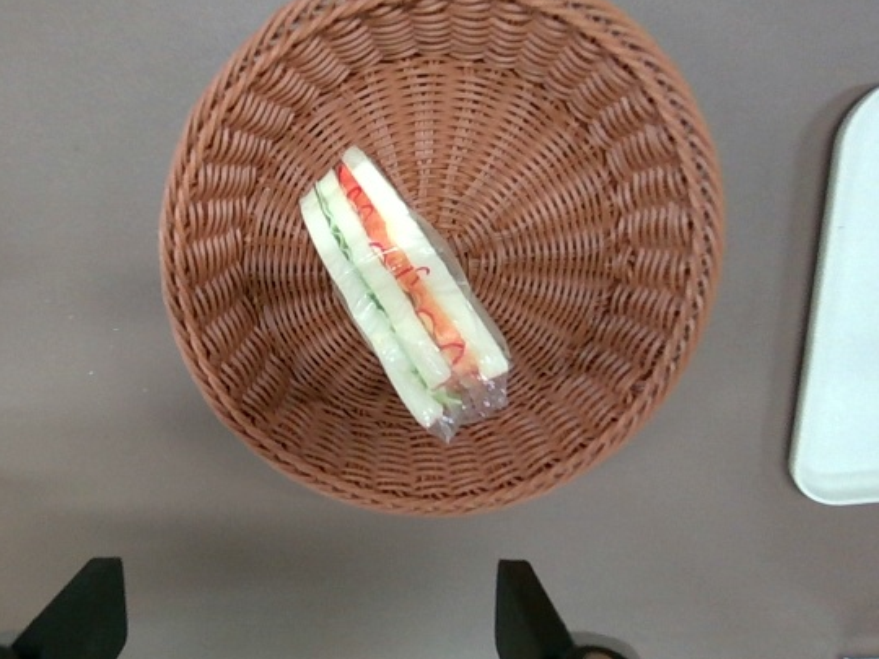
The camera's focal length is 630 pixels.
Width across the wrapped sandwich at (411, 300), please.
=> 5.5 centimeters
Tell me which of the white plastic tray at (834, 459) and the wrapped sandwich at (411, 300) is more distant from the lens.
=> The white plastic tray
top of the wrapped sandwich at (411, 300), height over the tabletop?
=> 13.2 centimeters
